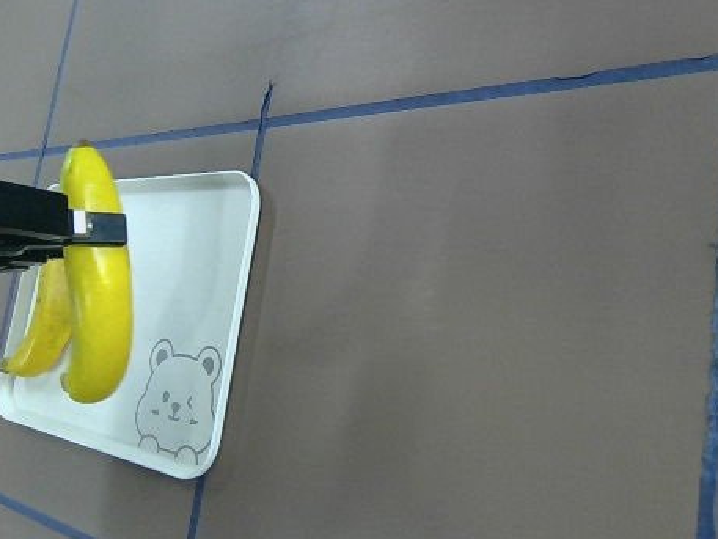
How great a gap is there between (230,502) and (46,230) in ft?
0.95

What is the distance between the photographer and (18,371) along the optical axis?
0.80 m

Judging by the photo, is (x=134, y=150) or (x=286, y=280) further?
(x=134, y=150)

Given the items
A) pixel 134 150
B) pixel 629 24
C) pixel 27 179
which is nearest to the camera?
pixel 629 24

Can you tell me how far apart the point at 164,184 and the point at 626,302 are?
481 mm

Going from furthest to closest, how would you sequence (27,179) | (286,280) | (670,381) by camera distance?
(27,179) → (286,280) → (670,381)

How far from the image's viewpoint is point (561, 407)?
43.4 centimetres

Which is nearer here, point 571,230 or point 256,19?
point 571,230

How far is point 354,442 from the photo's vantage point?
1.733 feet

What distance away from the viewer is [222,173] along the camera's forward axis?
66.6 centimetres

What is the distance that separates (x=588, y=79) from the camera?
45.9cm

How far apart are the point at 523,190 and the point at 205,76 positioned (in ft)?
1.29

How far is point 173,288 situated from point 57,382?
7.90 inches

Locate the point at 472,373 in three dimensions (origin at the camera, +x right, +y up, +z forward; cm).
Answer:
(7.4, -6.8, 47.7)

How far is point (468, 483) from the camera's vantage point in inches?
18.29

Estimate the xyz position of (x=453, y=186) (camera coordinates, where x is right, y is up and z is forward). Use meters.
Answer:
(0.067, 0.059, 0.513)

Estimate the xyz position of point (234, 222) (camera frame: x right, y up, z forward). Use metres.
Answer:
(-0.110, 0.042, 0.654)

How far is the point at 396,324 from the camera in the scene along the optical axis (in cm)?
52.3

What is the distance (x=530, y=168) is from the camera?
47.5 centimetres

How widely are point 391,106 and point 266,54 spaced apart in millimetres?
173

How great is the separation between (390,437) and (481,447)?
0.237ft

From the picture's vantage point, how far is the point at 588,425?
1.382 feet

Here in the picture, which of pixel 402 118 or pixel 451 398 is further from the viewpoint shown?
pixel 402 118
